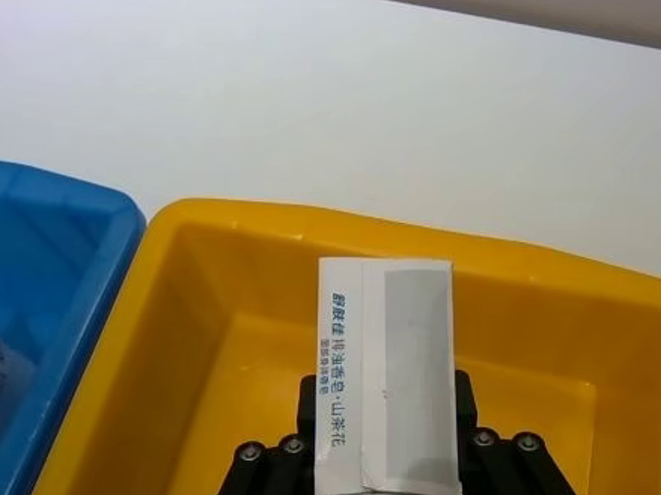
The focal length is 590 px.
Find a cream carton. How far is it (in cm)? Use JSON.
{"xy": [387, 384], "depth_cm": 14.9}
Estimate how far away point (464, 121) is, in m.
0.320
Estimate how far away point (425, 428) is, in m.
0.147
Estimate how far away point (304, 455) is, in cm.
15.2
